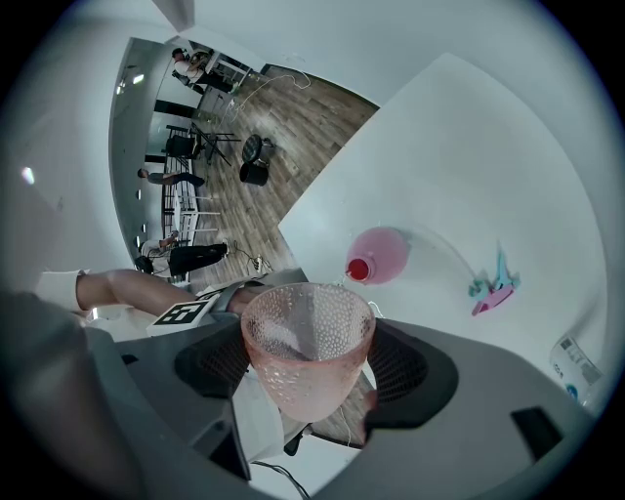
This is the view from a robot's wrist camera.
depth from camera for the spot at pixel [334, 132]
1.09 m

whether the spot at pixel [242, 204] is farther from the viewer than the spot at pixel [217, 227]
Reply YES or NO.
NO

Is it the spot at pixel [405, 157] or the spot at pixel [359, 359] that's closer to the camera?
the spot at pixel [359, 359]

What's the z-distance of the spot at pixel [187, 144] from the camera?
2.26 m

